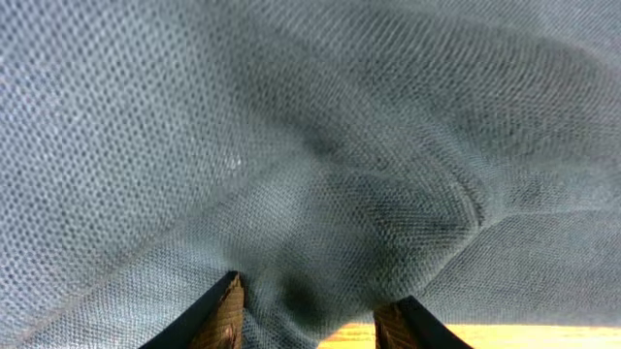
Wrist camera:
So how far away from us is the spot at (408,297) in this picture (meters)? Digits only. 0.075
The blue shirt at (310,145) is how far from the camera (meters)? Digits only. 0.082
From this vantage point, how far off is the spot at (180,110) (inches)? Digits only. 2.8
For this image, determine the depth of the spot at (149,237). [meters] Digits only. 0.080
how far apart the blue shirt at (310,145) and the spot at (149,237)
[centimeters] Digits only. 4.8
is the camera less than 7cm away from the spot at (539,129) No.
